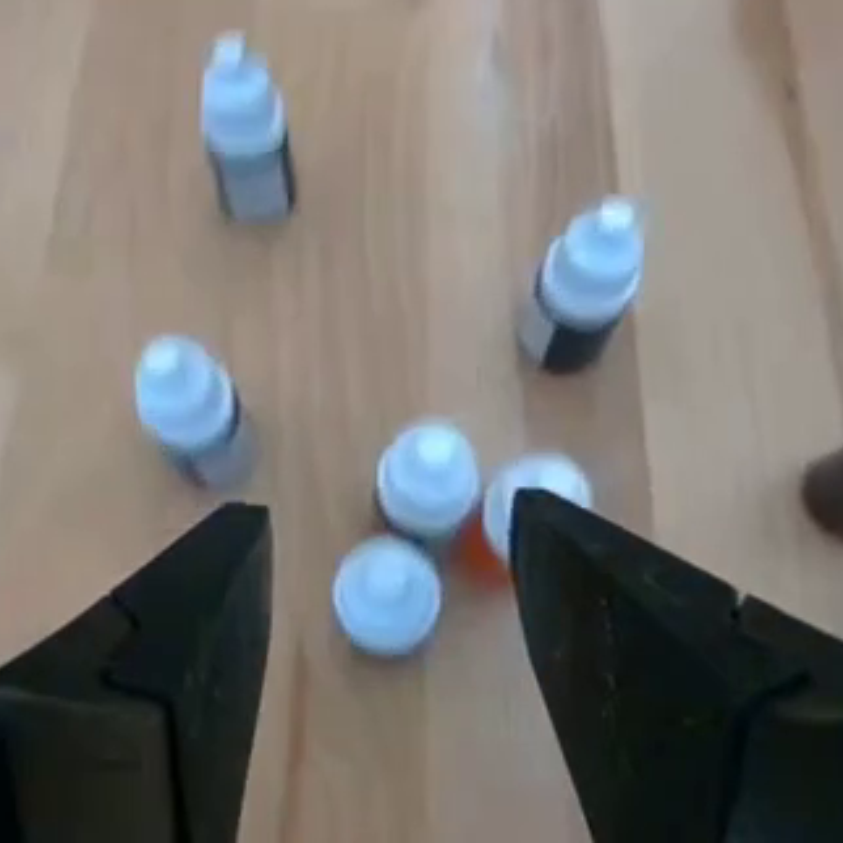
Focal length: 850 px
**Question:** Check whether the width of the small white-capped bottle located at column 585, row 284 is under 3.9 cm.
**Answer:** Yes

